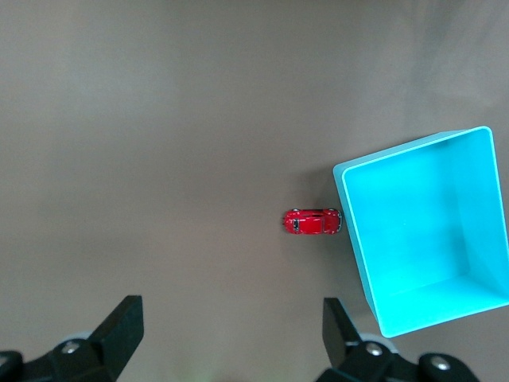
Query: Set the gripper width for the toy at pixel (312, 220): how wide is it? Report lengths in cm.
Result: 4.6 cm
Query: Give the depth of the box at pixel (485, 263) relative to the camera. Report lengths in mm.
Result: 574 mm
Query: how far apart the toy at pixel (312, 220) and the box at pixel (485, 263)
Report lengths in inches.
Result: 13.3 in
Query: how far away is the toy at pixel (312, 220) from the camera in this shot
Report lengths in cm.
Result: 57.3 cm
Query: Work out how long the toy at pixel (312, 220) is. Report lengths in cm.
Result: 11.1 cm
